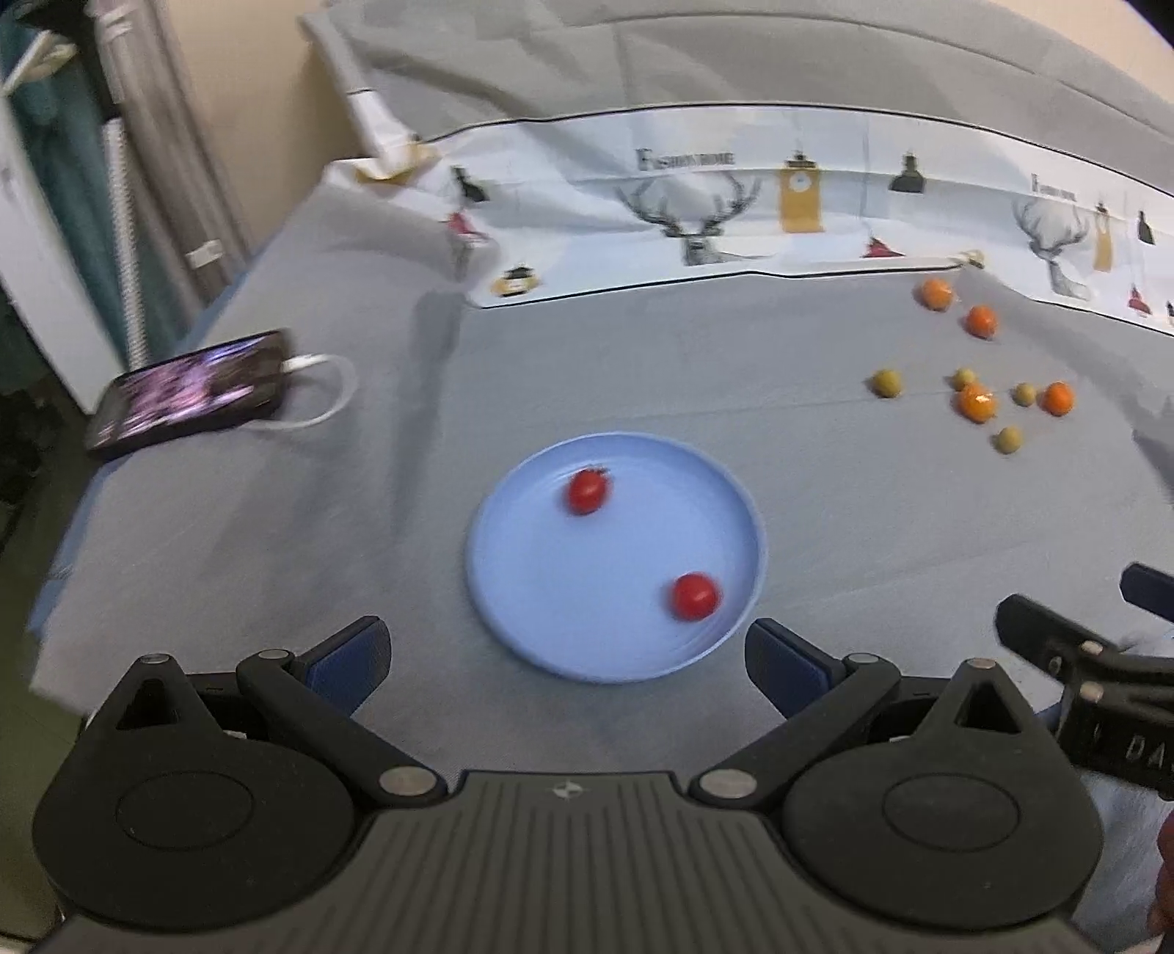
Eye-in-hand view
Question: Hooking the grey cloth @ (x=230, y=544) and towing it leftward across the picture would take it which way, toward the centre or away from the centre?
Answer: away from the centre

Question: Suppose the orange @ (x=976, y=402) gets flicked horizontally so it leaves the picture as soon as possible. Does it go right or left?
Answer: right

